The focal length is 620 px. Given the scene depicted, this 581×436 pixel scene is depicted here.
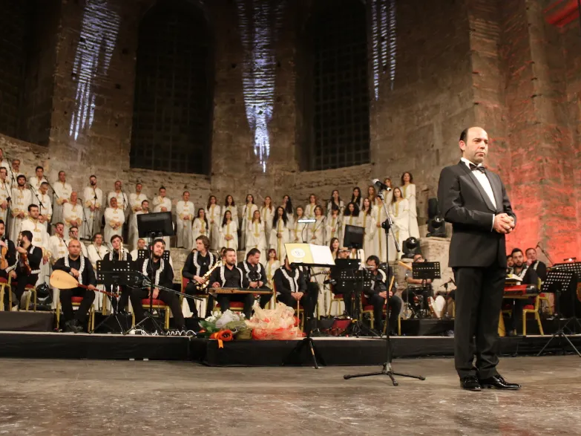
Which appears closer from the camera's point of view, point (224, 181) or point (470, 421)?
point (470, 421)

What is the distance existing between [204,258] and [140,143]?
327 inches

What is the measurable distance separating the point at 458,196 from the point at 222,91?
13.9 meters

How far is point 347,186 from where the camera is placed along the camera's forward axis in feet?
52.7

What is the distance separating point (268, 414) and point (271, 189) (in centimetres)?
1405

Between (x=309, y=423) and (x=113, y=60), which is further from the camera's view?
(x=113, y=60)

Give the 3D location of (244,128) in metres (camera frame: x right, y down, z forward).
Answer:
(-1.25, -2.45, 16.80)

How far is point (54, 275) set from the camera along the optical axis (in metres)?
8.18

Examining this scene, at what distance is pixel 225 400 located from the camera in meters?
2.97

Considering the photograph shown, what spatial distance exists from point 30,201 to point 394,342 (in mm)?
8428

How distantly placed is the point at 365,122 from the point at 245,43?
13.1ft

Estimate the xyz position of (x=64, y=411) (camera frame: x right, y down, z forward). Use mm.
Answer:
(-931, 793, 2520)

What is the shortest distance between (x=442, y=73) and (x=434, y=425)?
13226 mm

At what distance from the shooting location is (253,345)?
5.80 m

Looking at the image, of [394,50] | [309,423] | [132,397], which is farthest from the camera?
[394,50]

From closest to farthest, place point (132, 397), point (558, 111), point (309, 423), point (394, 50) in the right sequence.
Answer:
point (309, 423) → point (132, 397) → point (558, 111) → point (394, 50)

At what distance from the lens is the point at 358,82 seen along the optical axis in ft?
56.2

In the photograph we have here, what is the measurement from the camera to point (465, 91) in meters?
13.8

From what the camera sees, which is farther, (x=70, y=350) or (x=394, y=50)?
(x=394, y=50)

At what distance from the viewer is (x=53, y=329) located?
7.91 m

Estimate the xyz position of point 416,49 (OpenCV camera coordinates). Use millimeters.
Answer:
(3108, -4153, 15312)

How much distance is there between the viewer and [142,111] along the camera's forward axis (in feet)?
56.1

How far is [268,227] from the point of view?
14.5 metres
